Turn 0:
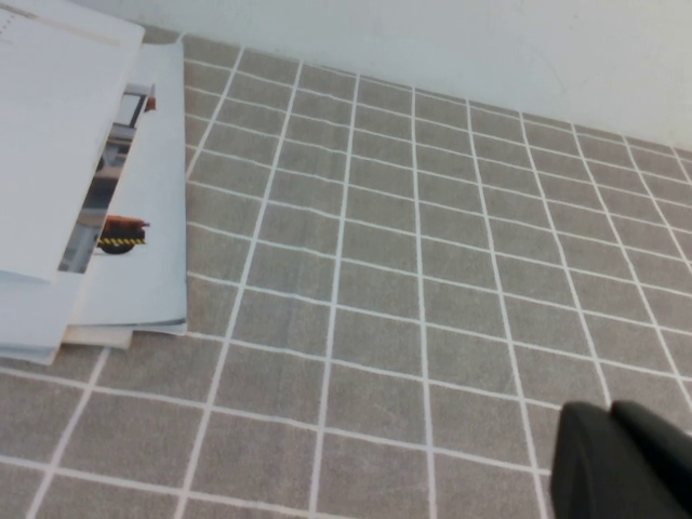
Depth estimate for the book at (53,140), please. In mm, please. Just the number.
354
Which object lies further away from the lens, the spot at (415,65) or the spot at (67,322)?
spot at (415,65)
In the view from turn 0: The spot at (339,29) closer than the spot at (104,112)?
no
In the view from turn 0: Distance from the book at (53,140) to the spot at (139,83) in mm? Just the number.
110
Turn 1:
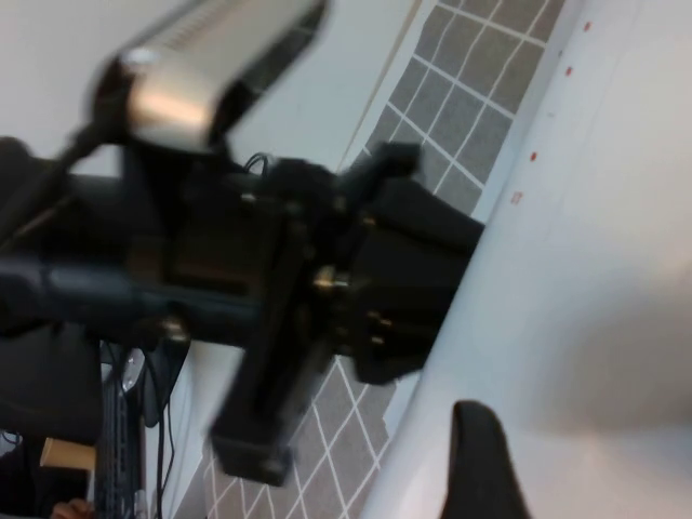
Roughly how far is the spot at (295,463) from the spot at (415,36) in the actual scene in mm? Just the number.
331
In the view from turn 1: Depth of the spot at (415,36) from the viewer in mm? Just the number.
508
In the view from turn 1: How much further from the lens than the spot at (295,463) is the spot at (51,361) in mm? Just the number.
336
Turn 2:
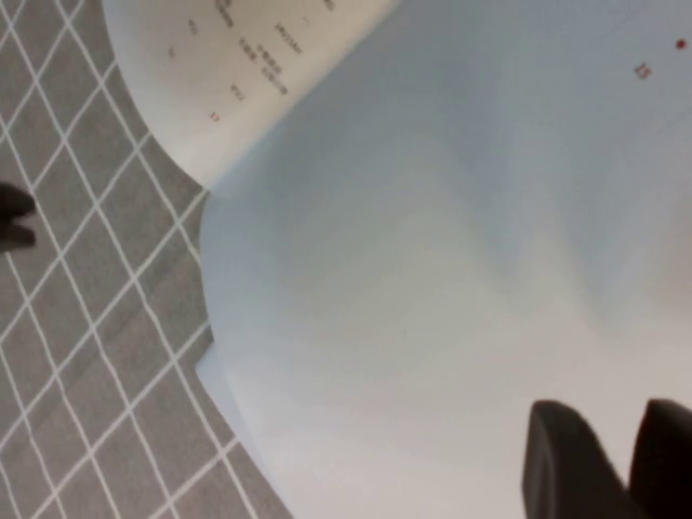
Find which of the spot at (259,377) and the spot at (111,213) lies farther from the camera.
spot at (111,213)
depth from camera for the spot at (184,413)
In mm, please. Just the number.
293
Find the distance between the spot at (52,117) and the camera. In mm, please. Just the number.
361
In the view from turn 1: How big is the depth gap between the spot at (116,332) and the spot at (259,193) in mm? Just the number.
32
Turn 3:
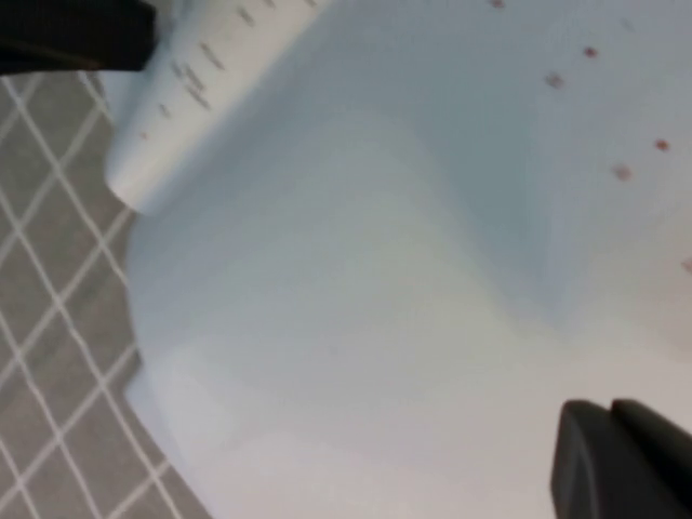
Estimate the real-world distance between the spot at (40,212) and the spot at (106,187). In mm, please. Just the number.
47
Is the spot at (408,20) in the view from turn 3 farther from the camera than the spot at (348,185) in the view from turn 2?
no
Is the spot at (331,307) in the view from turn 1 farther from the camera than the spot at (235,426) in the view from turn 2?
no
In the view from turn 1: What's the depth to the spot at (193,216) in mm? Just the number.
197
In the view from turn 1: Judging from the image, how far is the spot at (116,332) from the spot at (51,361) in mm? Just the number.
644
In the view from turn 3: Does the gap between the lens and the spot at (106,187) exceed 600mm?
no
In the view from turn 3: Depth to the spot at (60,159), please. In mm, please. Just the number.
305
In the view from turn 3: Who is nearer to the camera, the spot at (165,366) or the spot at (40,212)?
spot at (165,366)
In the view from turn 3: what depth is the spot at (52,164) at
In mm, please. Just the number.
308
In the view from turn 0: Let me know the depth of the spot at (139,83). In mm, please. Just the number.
446
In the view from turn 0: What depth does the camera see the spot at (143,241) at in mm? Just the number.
341
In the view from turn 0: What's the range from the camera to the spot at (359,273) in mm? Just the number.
369
